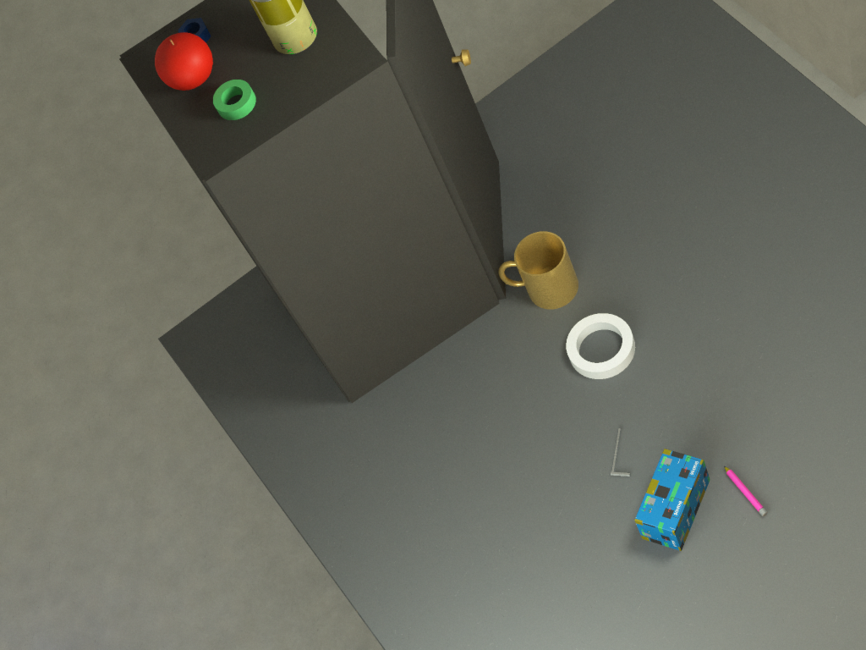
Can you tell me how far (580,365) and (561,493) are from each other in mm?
218

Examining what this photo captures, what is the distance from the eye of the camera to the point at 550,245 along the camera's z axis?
2.88m

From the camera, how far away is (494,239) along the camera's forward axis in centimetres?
291.3

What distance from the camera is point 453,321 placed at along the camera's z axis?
9.519 feet

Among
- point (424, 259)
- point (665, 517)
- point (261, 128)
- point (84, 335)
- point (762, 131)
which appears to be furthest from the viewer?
point (84, 335)

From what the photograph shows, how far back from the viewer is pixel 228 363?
9.922 ft

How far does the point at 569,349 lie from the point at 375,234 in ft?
1.32

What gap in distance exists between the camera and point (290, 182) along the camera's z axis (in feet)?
8.08

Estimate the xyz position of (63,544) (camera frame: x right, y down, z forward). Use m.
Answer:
(-0.821, 0.487, 3.852)

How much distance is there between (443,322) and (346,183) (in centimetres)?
44.1

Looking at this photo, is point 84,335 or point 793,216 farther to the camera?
point 84,335

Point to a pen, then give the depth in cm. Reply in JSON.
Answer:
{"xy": [746, 492], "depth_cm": 262.9}

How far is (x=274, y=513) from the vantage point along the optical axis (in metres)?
3.75

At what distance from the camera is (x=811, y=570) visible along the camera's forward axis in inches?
100.40

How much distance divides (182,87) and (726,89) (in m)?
1.05

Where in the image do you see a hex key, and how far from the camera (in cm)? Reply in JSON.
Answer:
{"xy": [616, 457], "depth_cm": 272.4}

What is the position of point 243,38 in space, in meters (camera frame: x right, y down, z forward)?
(-0.271, -0.411, 2.493)

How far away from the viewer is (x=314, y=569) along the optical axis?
11.976 ft

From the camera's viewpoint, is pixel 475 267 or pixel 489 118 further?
pixel 489 118
